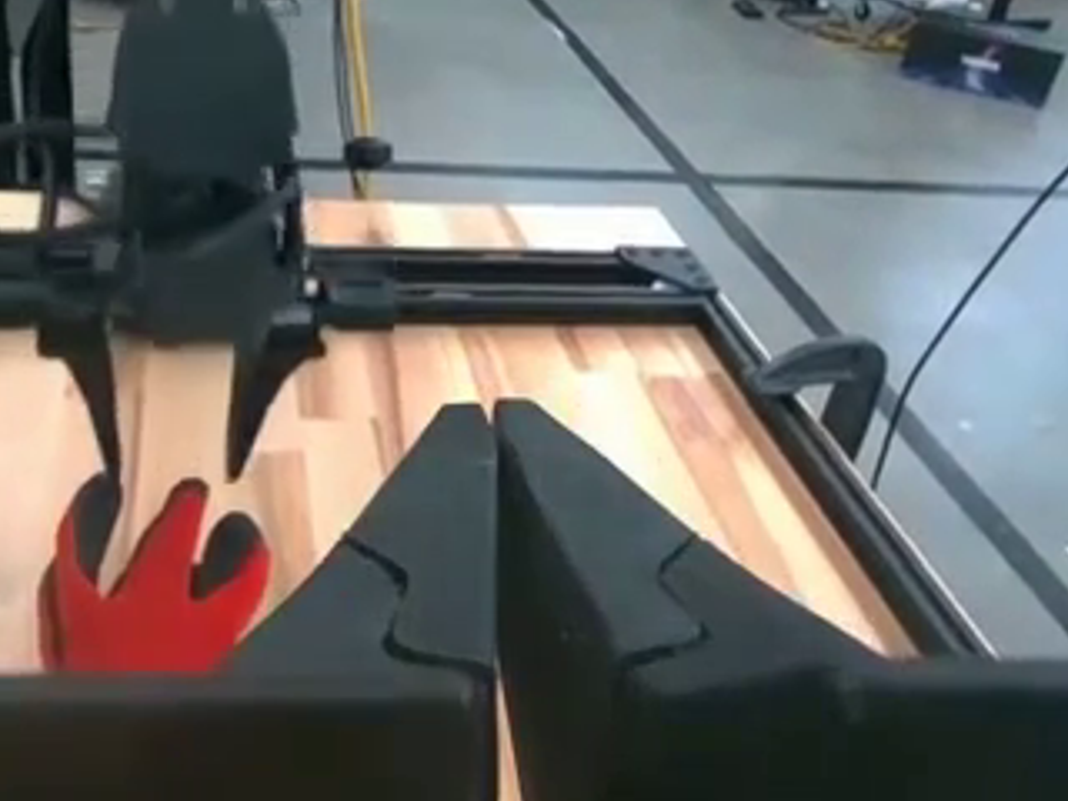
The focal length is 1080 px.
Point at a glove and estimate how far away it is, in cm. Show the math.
Location: (168, 622)
Endpoints: (48, 574), (268, 574)
Size in the image = 268 - 48 = 220 px
Physical size ≈ 9.2 cm
Depth = focal length * physical size / size in the image = 1080 * 9.2 / 220 = 45.2 cm
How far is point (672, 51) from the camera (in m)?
4.154
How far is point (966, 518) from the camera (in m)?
1.948
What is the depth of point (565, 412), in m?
0.677
